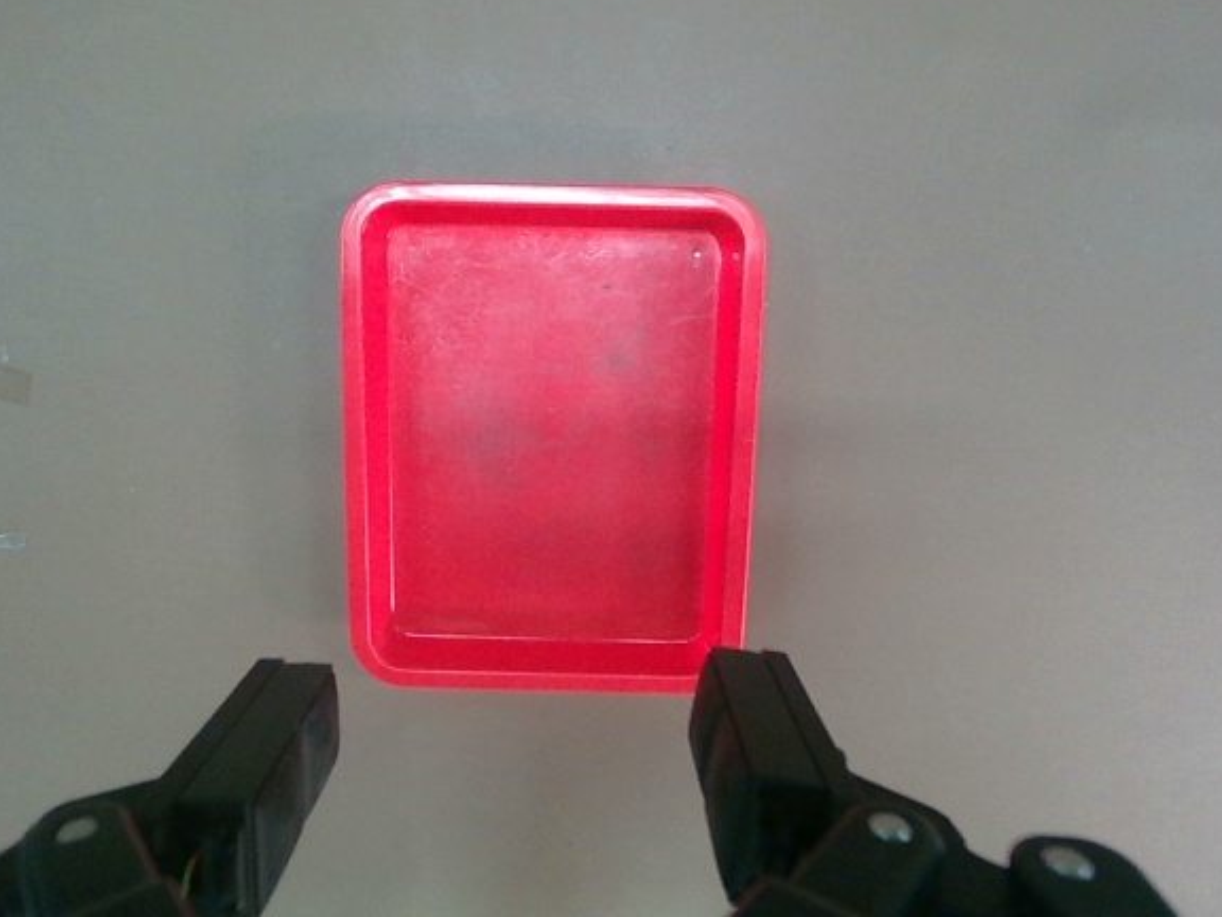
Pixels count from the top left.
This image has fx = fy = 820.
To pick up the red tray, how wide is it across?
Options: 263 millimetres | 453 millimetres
263 millimetres
